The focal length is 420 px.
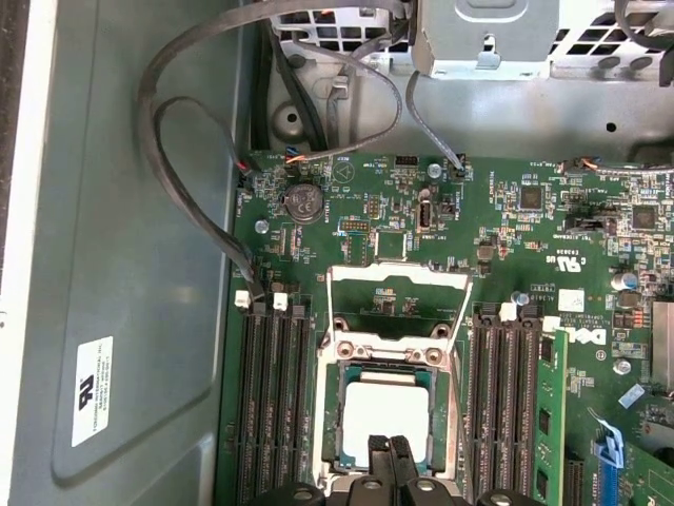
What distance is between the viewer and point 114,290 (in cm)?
13.6

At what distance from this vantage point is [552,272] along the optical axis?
0.709ft

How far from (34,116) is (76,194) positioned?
2.3cm

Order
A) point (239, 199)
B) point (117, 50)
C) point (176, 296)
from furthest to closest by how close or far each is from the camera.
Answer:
1. point (239, 199)
2. point (176, 296)
3. point (117, 50)

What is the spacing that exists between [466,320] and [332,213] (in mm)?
90

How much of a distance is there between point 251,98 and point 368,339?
0.512 ft

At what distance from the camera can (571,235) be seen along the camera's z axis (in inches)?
8.51

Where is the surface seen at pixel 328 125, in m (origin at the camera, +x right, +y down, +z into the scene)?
(-0.005, -0.078, 0.245)

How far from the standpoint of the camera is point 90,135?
11.9 centimetres

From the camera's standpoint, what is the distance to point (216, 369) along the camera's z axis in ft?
0.748

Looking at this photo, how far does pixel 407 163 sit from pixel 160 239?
12.9 centimetres

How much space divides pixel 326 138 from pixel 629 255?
0.175m

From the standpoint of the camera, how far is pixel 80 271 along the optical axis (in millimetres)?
119

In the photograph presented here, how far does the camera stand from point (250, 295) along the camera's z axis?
8.37 inches

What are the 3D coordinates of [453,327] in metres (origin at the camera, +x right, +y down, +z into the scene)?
(0.055, 0.032, 0.197)

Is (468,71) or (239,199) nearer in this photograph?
(468,71)

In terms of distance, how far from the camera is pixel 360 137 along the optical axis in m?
0.243

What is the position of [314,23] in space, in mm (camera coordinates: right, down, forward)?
(-12, -122, 216)

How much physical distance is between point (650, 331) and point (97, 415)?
251mm

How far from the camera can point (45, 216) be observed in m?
0.105

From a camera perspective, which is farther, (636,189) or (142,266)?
(636,189)

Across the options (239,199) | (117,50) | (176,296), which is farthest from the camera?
(239,199)

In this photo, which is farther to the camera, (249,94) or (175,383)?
(249,94)
